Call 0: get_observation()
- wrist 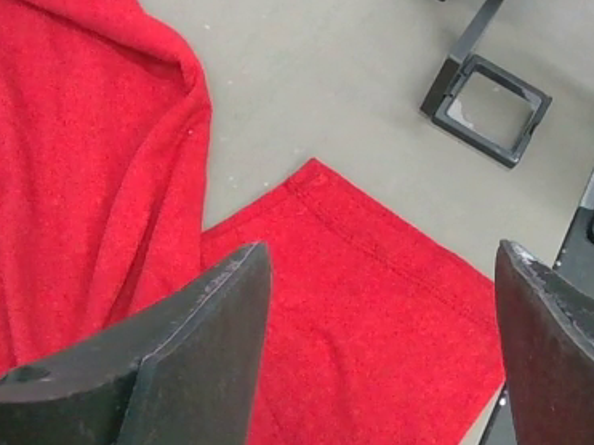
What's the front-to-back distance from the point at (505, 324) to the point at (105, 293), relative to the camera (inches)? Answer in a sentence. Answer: Behind the point at (505, 324), at a greater camera distance, sits the point at (105, 293), by 9.7 inches.
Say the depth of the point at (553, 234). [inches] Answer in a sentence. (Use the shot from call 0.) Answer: The point at (553, 234) has a depth from the camera of 16.5 inches.
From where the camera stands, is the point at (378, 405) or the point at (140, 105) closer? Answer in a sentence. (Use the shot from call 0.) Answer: Between the point at (378, 405) and the point at (140, 105), the lens is nearest to the point at (378, 405).
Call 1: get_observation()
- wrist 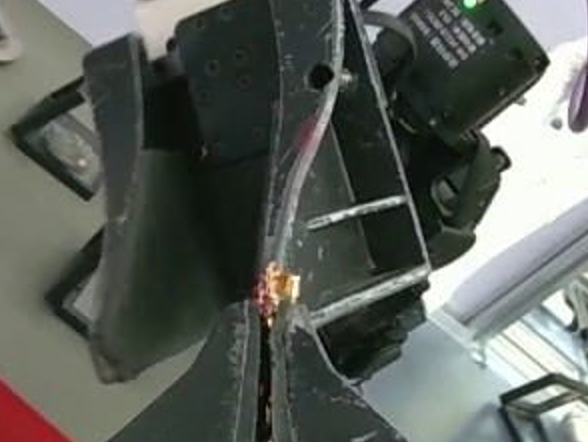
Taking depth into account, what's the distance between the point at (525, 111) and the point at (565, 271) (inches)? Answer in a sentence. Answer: distance from the point at (525, 111) to the point at (565, 271) is roughly 19.5 inches
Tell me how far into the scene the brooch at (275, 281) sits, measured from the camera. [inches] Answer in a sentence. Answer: The brooch at (275, 281) appears at a camera distance of 6.7 inches.
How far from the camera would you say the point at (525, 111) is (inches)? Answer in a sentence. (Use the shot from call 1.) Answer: The point at (525, 111) is at a depth of 16.1 inches.
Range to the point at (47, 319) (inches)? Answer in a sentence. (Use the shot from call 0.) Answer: The point at (47, 319) lies at roughly 14.7 inches from the camera.
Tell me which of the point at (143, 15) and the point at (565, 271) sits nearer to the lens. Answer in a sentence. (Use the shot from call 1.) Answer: Of the point at (143, 15) and the point at (565, 271), the camera is closer to the point at (143, 15).
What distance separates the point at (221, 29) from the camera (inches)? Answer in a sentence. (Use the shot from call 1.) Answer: Looking through the camera, the point at (221, 29) is about 10.1 inches away.
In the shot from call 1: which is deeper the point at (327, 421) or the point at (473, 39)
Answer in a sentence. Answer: Comparing how far the point at (327, 421) and the point at (473, 39) are from the camera, the farther is the point at (473, 39).
